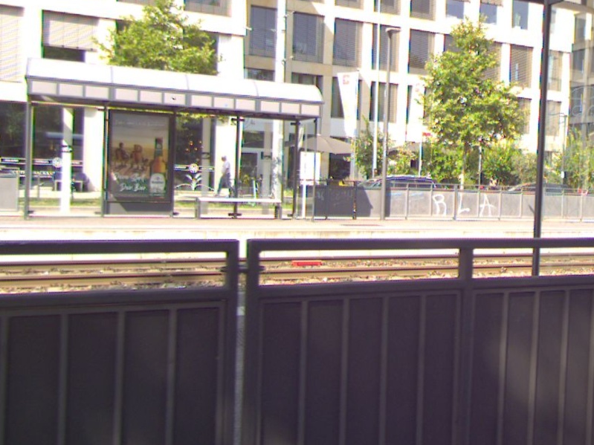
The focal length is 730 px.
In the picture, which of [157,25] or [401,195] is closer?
[401,195]

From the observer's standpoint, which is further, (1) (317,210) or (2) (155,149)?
(1) (317,210)

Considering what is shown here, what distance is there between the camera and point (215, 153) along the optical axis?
3562 cm

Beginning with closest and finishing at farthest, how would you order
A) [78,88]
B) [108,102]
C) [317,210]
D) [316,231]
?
[316,231] → [78,88] → [108,102] → [317,210]

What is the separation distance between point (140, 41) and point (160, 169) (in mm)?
11765

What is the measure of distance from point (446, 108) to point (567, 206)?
1185cm

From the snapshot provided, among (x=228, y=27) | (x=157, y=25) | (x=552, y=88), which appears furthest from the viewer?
(x=552, y=88)

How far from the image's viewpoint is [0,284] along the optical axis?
32.2ft

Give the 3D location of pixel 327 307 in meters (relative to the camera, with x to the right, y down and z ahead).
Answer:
(0.25, 0.64, 5.87)

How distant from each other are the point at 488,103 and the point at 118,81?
1900 cm

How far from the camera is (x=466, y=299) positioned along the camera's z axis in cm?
611

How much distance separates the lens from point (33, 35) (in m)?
32.9

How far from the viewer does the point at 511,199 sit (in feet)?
64.6

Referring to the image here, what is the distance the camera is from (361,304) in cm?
601

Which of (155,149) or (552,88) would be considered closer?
(155,149)

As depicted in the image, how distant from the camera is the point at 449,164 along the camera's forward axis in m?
39.3

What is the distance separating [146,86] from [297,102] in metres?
2.99

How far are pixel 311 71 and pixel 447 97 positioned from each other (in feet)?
61.4

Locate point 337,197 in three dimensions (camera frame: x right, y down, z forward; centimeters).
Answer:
(104, -60, 1827)

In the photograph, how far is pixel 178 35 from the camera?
28.2 m

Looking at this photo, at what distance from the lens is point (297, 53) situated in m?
47.5

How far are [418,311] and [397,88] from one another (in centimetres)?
4497

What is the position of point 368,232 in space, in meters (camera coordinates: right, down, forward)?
(1.36, 0.19, 13.82)
